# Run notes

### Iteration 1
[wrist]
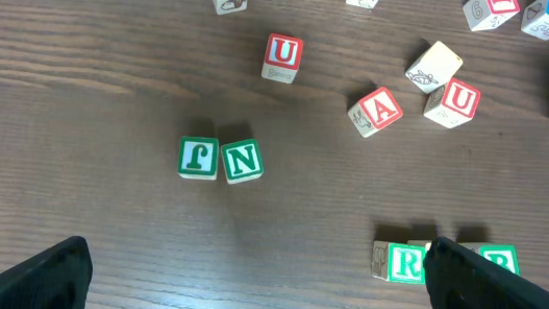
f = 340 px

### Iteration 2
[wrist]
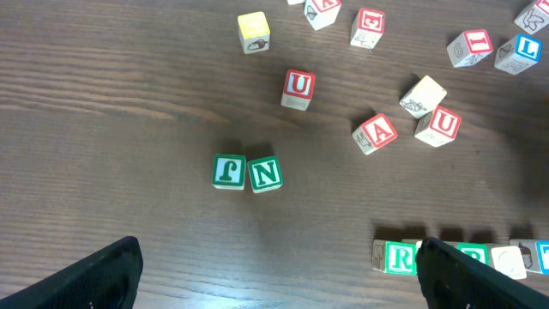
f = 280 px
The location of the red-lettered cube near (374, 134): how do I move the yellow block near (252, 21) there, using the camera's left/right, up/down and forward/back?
Right by 12.6 centimeters, down by 12.4 centimeters, back by 1.8 centimeters
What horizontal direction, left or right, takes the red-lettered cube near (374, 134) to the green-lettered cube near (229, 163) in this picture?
Left
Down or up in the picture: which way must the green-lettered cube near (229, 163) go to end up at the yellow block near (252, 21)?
Up
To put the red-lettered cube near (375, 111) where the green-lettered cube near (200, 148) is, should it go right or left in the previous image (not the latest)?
Left
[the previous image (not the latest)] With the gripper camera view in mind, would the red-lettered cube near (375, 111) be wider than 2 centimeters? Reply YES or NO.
YES
